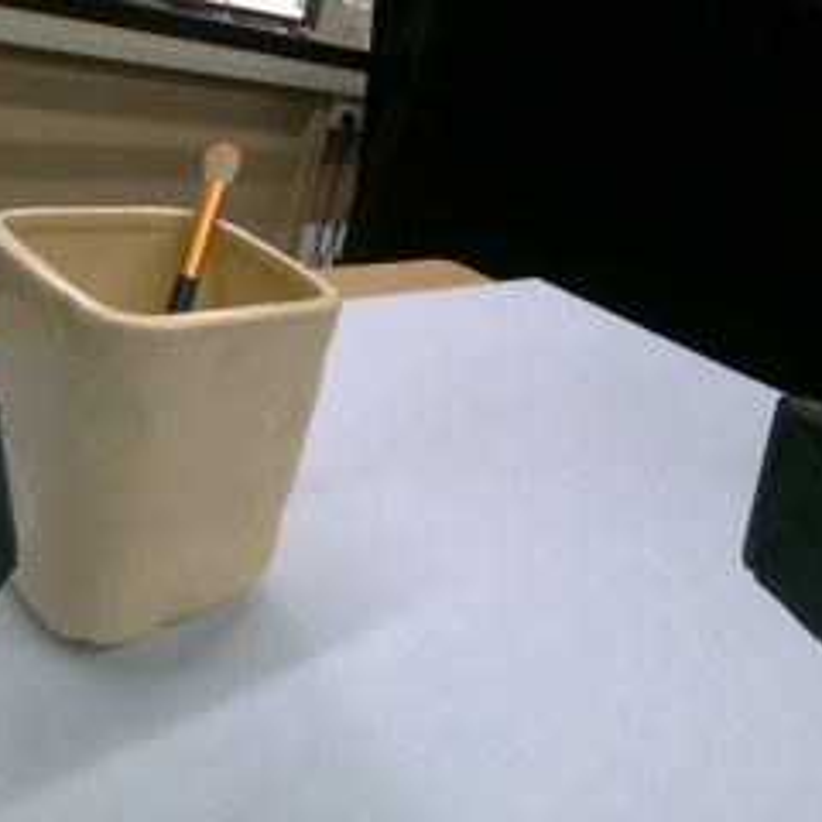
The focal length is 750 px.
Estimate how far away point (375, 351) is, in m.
0.479
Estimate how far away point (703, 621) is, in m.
0.305
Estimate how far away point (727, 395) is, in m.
0.543
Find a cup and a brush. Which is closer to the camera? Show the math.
Cup: at (159, 402), depth: about 17.8 cm
Brush: at (186, 282), depth: about 24.1 cm
Comparison: 17.8 < 24.1
Closer to the camera: cup
